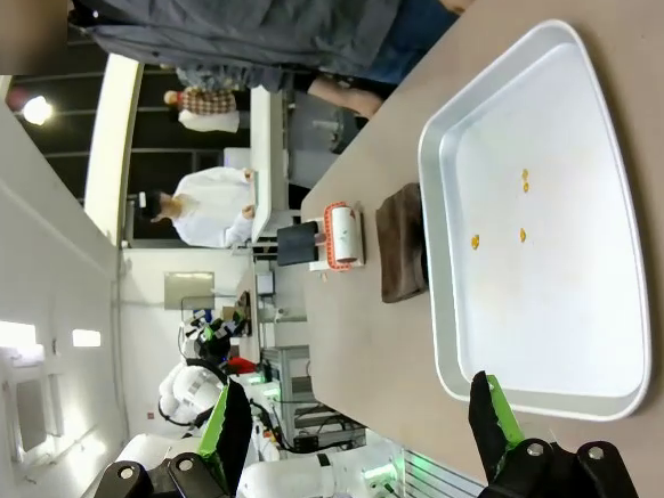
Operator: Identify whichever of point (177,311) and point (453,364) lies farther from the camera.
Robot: point (177,311)
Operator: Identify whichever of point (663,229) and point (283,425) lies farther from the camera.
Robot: point (283,425)
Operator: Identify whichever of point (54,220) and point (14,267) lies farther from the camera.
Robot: point (54,220)
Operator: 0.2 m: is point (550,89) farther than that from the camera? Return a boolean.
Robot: True
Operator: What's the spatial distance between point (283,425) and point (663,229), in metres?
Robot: 2.44
